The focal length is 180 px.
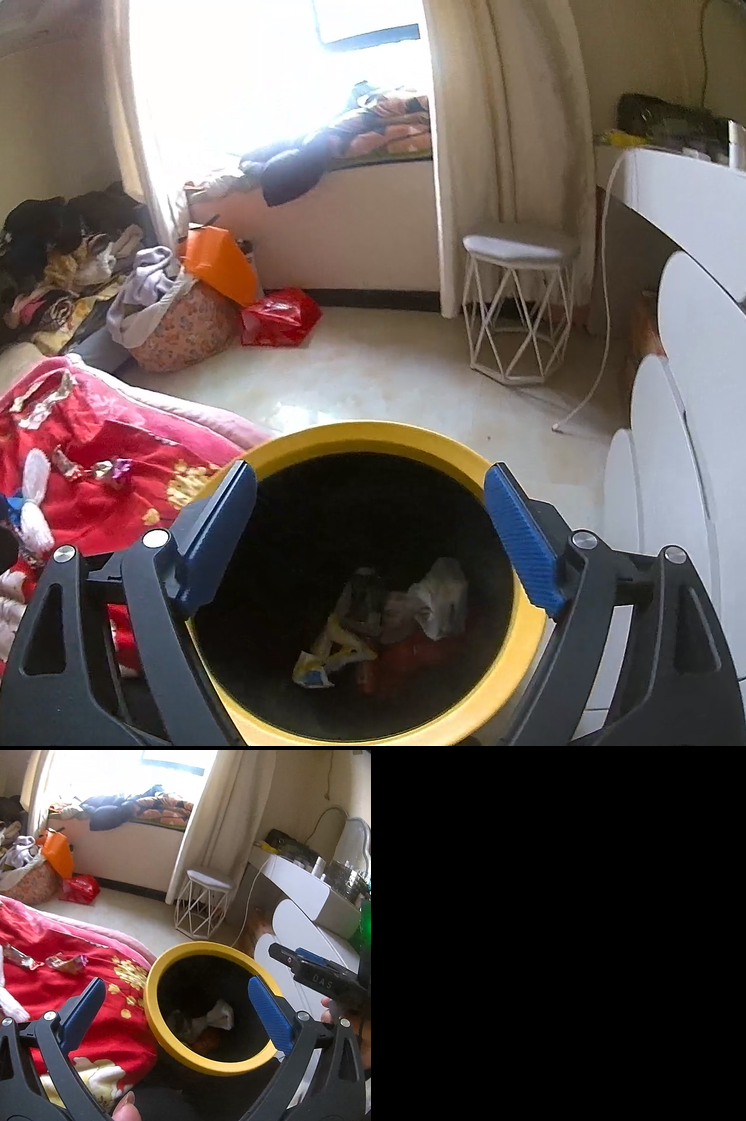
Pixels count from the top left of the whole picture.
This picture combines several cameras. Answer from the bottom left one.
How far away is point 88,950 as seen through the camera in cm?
28.6

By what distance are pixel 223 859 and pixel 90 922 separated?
1082 mm

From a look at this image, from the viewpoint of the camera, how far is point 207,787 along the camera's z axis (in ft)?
2.683

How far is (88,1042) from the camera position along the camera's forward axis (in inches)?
6.66

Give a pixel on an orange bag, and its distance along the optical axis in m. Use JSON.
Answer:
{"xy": [58, 853], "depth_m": 0.996}

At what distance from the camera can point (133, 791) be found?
114.1 cm

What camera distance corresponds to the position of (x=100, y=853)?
128.8cm

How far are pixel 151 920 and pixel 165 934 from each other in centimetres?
17.4

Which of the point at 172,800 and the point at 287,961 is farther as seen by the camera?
the point at 172,800

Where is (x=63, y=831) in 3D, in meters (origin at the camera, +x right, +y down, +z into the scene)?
(-1.112, -0.965, 1.119)

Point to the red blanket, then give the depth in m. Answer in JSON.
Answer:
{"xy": [31, 950], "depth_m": 0.222}

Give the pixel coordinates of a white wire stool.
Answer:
[206,904]

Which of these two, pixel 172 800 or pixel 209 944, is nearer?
pixel 209 944

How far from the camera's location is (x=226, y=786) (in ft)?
2.864

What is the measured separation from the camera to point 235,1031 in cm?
37.8

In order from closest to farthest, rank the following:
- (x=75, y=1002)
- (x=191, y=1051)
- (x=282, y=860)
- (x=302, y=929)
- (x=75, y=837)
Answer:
(x=75, y=1002) < (x=191, y=1051) < (x=302, y=929) < (x=282, y=860) < (x=75, y=837)

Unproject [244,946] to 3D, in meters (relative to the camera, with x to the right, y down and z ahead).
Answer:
(0.436, 0.079, 1.237)

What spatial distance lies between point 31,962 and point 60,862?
4.277ft

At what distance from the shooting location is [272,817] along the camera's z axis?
1029 millimetres

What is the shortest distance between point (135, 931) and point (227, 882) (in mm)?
695
